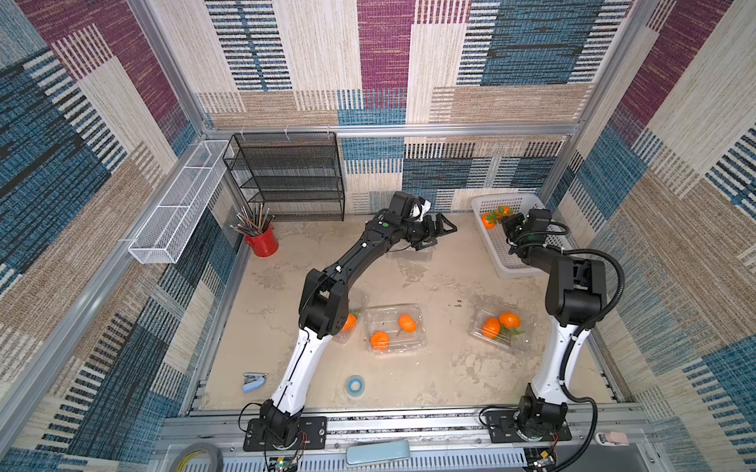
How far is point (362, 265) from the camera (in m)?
0.662
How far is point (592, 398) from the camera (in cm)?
69.6
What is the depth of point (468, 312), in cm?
94.4
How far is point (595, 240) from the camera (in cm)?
92.9
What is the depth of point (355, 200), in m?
1.212
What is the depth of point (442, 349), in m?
0.880
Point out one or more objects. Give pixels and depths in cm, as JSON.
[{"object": "orange middle container", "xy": [405, 321], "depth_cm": 88.8}, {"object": "orange right container", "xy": [490, 327], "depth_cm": 86.0}]
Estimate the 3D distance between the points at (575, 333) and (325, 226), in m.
0.898
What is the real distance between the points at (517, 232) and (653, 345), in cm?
42.9
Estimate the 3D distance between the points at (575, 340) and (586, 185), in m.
0.597
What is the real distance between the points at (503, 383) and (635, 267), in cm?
46.4
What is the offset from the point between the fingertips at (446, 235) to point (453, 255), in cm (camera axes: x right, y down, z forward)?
6.0, 6.7, 15.4
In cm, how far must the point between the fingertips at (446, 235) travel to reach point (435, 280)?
19.5
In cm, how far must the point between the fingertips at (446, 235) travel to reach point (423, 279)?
20.1
